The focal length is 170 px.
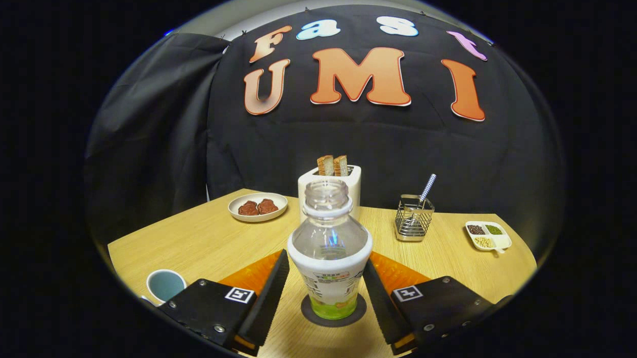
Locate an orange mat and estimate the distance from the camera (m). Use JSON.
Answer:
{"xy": [400, 272], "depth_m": 0.087}

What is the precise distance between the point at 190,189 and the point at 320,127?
0.932 meters

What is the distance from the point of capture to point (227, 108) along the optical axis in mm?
784

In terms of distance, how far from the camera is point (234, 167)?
0.869m

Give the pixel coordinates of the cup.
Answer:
(165, 285)

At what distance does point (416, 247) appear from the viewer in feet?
0.953

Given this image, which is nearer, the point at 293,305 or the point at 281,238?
the point at 293,305

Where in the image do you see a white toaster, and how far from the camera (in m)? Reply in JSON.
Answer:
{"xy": [351, 181], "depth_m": 0.303}

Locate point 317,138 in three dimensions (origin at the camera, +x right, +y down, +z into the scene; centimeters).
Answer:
(-0.3, -16.9, 58.7)

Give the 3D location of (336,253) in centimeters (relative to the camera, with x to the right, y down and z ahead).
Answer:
(1.0, 5.1, 9.0)

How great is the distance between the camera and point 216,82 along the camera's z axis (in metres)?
0.787

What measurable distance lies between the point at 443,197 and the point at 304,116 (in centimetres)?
59.9

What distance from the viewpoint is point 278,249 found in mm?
315

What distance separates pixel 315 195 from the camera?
96 mm

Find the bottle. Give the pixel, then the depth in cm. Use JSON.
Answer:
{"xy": [329, 249], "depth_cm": 9.2}

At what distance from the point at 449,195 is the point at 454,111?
1.073ft

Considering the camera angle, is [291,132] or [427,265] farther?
[291,132]

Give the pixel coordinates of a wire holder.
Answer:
(414,219)

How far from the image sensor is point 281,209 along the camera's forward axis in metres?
0.470

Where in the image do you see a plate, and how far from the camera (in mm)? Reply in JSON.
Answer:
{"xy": [258, 207], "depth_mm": 506}

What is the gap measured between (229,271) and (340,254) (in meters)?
0.273

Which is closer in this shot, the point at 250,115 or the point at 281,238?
the point at 281,238

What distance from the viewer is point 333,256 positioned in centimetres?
8.9
